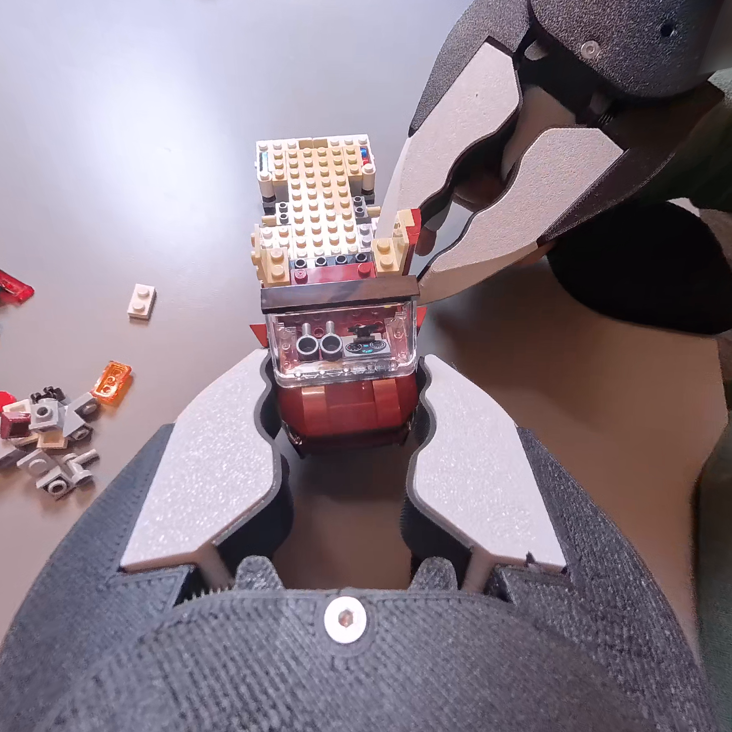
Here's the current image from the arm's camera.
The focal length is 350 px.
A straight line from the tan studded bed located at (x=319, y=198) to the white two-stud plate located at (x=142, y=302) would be 10.2 cm long.
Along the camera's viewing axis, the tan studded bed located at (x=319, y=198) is 18.7 cm out.
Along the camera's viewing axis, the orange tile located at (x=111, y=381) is 13.9 cm out.
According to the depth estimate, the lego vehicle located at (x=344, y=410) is 11.6 cm from the camera.
